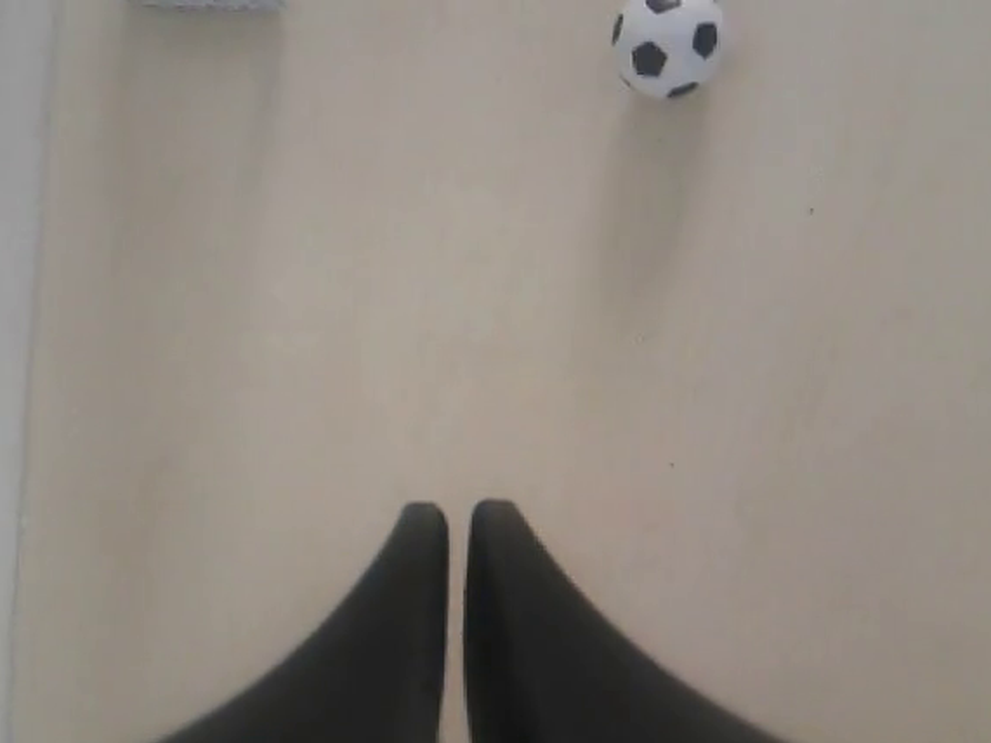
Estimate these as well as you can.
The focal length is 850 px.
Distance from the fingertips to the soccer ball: 20.1 cm.
